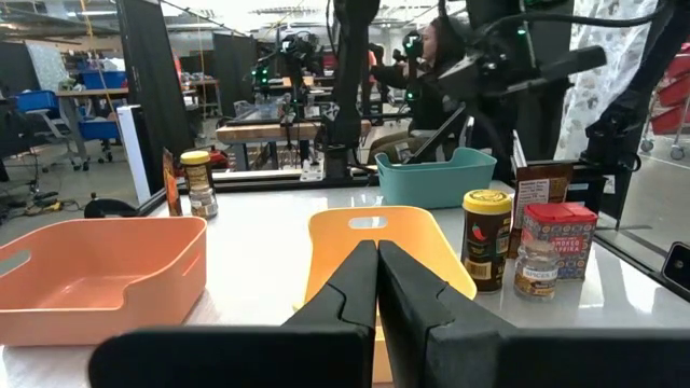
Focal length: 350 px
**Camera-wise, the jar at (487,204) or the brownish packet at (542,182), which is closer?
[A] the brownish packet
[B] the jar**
B

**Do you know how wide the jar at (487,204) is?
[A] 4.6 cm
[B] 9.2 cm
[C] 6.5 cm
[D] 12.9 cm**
A

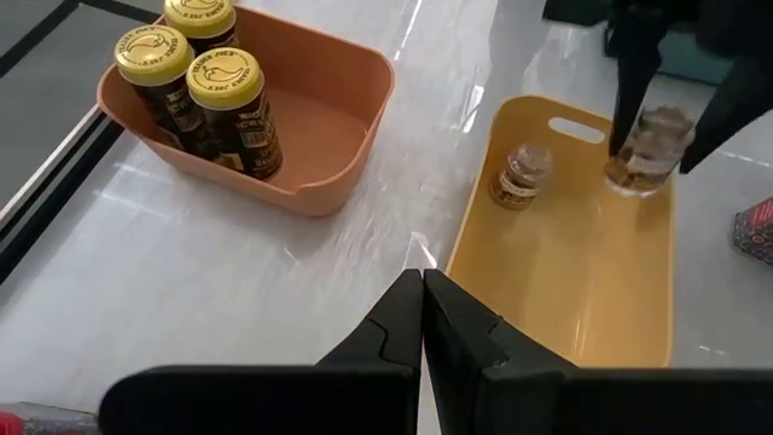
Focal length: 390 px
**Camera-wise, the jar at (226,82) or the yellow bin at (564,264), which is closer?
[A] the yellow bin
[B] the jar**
B

